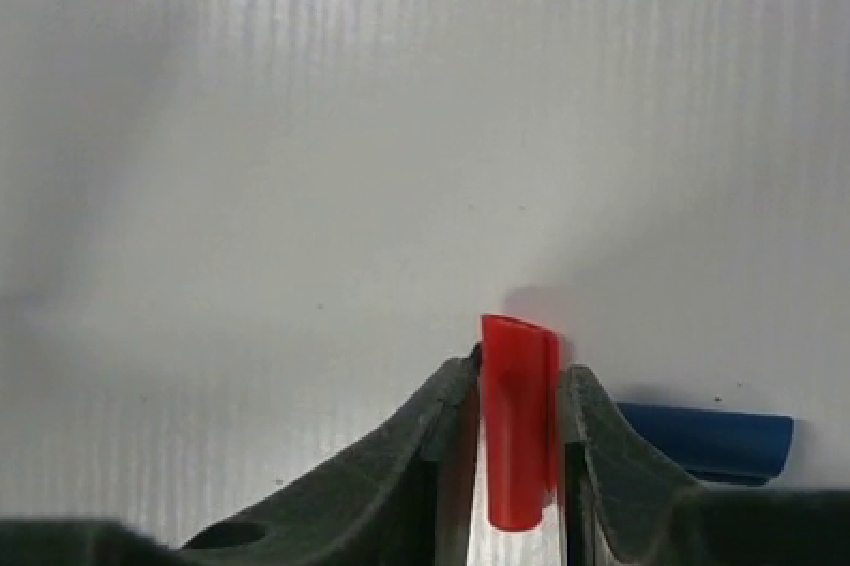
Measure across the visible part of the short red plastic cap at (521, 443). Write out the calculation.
Actual size ≈ 4.1 cm
Edge pixels: (521, 320), (521, 530)
Size in pixels = 530 - 320 = 210 px
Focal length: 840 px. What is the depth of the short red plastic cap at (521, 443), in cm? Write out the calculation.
Depth = focal length * actual size / size in pixels = 840 * 4.1 / 210 = 16.4 cm
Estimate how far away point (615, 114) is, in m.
0.159
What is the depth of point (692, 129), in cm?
15.6
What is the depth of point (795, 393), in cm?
15.7
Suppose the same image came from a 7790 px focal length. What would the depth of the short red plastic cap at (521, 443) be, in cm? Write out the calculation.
Depth = focal length * actual size / size in pixels = 7790 * 4.1 / 210 = 152.1 cm
